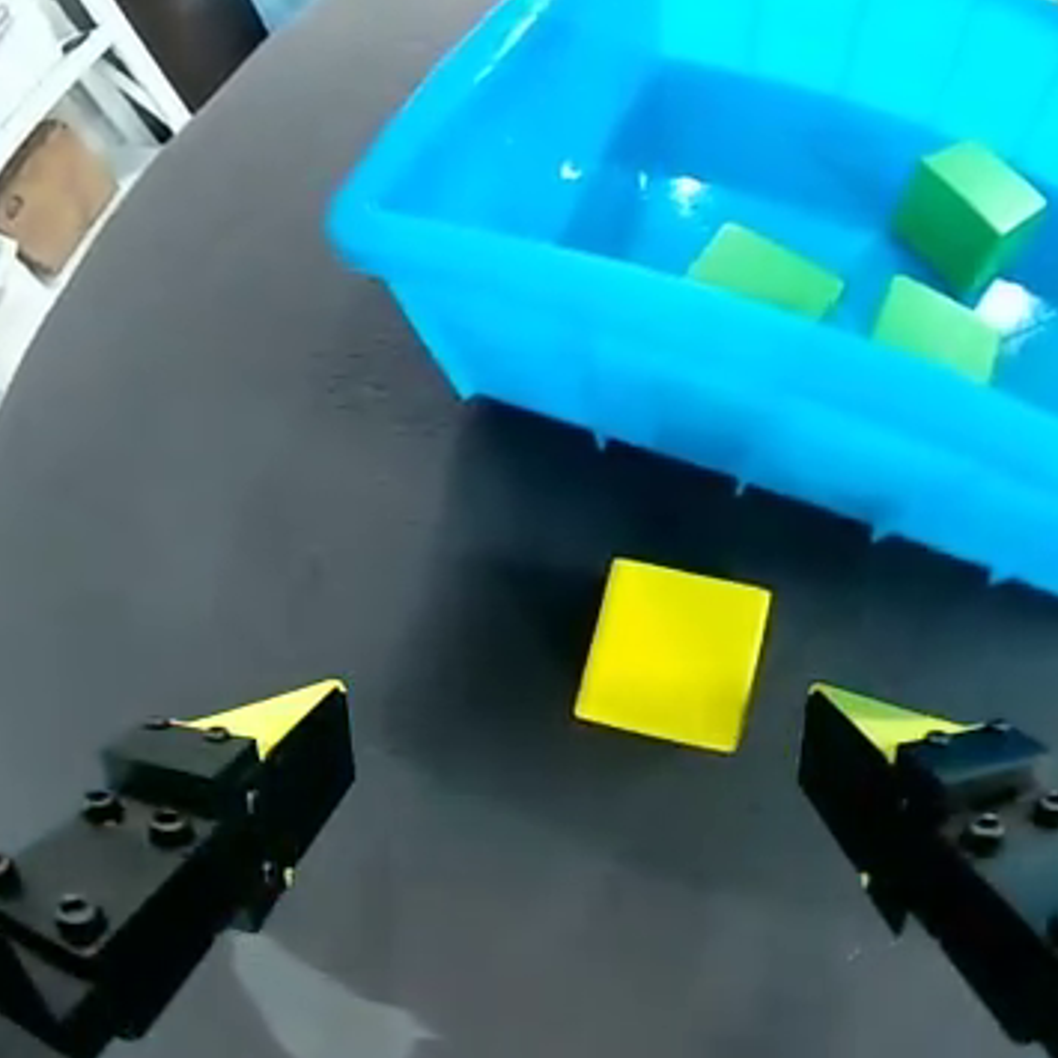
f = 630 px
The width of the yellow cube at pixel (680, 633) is 29 mm.
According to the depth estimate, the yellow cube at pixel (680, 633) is 107 mm from the camera.
